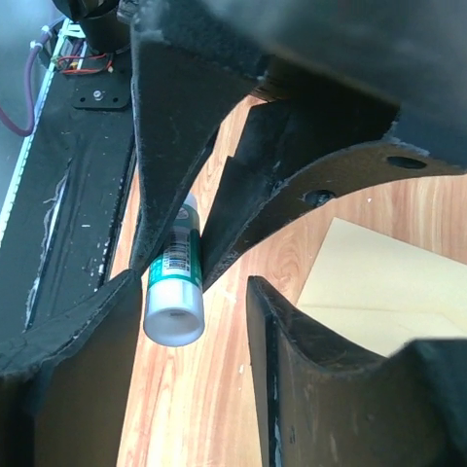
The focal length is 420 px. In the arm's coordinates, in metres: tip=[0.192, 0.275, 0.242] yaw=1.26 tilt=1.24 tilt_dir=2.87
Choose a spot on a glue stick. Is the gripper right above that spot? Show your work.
Glue stick: at (174, 308)
Spot straight below the gripper: (192, 281)
Error right in the image ≈ -0.002 m
Error up in the image ≈ -0.012 m
Image right, in the arm's axes = (cos(yaw), sin(yaw)) = (cos(1.26), sin(1.26)) = (0.306, 0.952)
Image up, in the arm's axes = (-sin(yaw), cos(yaw)) = (-0.952, 0.306)
Move = error right × image right + error up × image up = -0.002 × (0.306, 0.952) + (-0.012) × (-0.952, 0.306) = (0.011, -0.006) m
Goal = tip + move = (0.192, 0.275) + (0.011, -0.006) = (0.203, 0.269) m
Distance to move = √(0.011² + (-0.006)²) = 0.013 m
Lined up (within 0.02 m)? 0.013 < 0.02, so yes
